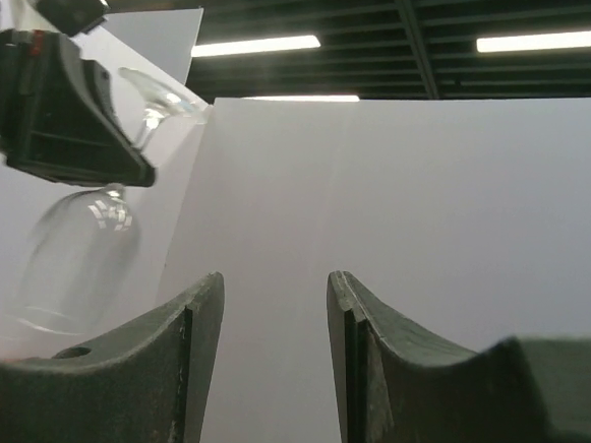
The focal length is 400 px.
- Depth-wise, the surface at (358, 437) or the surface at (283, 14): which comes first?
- the surface at (358, 437)
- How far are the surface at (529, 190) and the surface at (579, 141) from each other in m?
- about 0.114 metres
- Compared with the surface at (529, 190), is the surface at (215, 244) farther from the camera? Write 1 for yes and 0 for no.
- 1
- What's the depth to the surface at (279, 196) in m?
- about 0.911 metres
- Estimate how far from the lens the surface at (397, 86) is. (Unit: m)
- about 2.892 metres
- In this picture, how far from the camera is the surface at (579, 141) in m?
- about 0.672 metres
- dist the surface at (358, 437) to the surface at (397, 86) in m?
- about 3.063 metres
